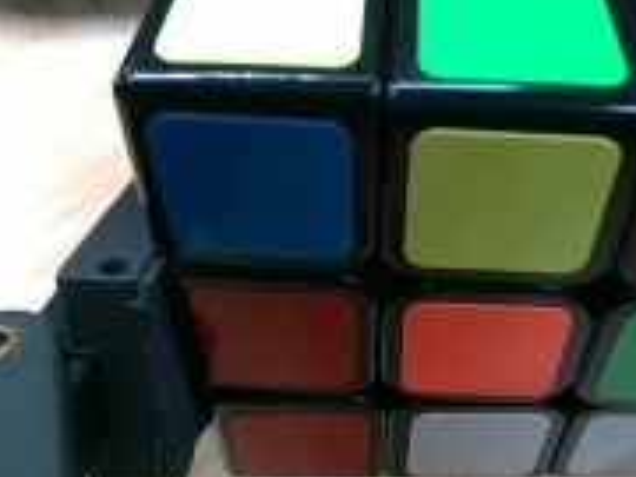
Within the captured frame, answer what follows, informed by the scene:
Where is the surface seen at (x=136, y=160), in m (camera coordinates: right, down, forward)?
(-0.016, -0.007, 0.068)

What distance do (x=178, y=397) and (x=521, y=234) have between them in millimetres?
40

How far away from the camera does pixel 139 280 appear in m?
0.074

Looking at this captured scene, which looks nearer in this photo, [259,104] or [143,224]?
[259,104]

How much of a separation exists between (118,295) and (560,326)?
4.4 centimetres

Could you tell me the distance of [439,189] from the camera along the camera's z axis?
0.067m

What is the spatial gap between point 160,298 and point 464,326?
3.1cm

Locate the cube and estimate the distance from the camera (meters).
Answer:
(514, 132), 0.061 meters

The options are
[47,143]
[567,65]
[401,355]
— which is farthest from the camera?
[47,143]

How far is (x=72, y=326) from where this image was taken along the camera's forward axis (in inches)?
3.01

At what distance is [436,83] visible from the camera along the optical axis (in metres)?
0.060

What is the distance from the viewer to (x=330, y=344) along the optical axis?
3.30 inches

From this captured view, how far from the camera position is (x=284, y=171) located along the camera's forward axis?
0.220ft

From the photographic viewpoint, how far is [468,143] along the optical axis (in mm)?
62

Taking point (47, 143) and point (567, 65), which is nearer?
point (567, 65)

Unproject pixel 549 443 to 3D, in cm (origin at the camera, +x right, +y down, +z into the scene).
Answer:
(2.8, 2.5, 9.4)

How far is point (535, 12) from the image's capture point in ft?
0.216

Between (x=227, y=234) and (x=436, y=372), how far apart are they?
0.029m
